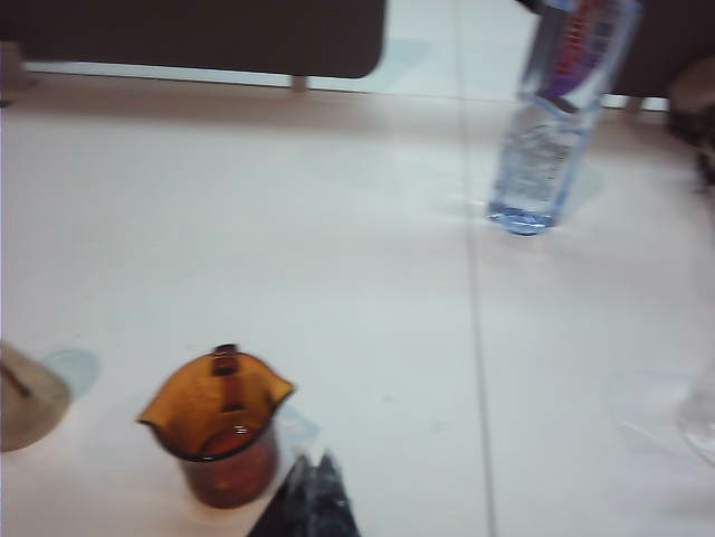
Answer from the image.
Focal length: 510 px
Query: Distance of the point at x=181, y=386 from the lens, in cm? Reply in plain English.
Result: The distance between the lens and the point at x=181, y=386 is 25.4cm.
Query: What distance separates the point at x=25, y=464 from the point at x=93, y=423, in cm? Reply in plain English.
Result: Straight-line distance, the point at x=25, y=464 to the point at x=93, y=423: 3.8cm.
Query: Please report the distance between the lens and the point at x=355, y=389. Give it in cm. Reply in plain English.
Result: The picture puts the point at x=355, y=389 at a depth of 32.0cm.
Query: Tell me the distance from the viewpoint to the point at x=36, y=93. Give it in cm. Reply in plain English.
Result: As far as I can tell, the point at x=36, y=93 is 60.8cm from the camera.
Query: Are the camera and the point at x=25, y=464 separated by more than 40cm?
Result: Nope.
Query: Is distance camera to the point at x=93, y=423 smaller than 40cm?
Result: Yep.
